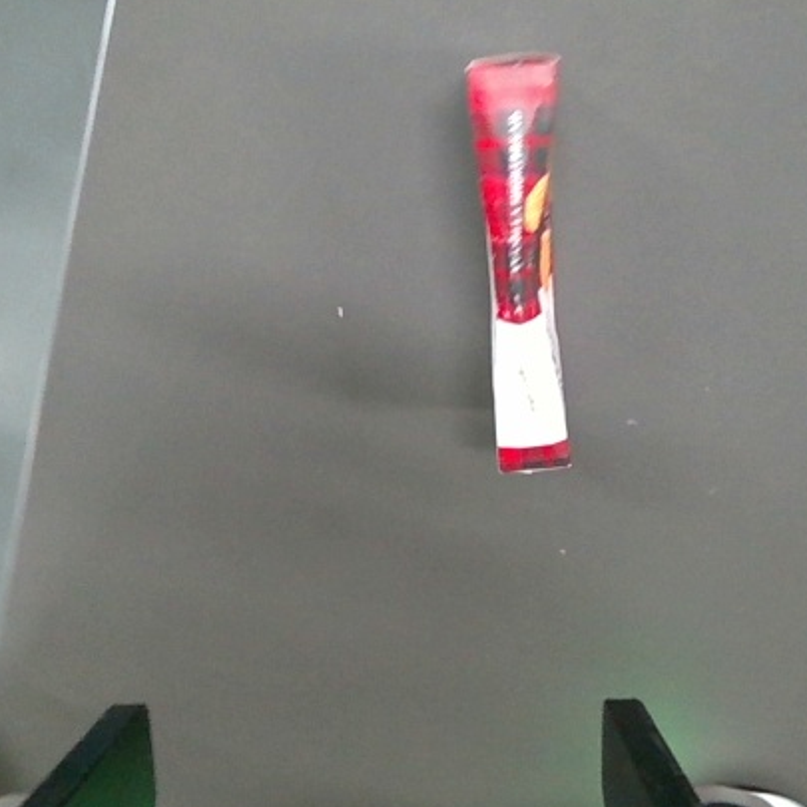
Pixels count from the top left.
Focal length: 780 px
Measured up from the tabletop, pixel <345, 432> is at 0 mm.
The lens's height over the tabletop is 498 mm.
